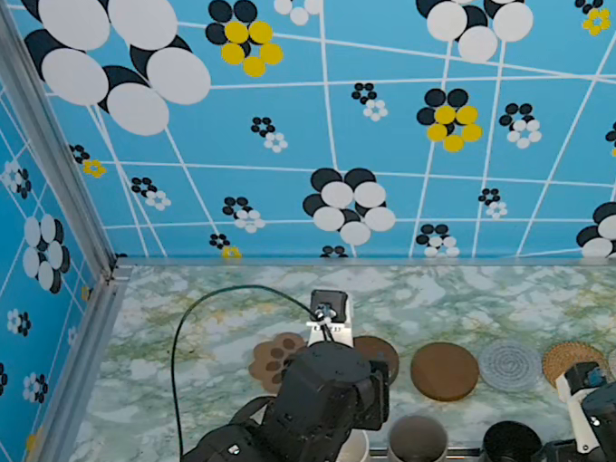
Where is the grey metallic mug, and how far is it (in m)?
(416, 445), 0.888 m
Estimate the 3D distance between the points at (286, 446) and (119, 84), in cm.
71.3
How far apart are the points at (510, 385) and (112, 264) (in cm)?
76.7
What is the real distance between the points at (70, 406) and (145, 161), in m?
0.416
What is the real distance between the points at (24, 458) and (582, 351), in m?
0.896
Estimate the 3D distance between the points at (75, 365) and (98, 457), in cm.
23.2
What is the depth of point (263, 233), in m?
1.224
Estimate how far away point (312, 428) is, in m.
0.550
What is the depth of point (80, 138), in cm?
106.8
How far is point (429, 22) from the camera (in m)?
0.932
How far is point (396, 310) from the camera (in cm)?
116.4
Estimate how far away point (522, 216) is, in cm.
120.5
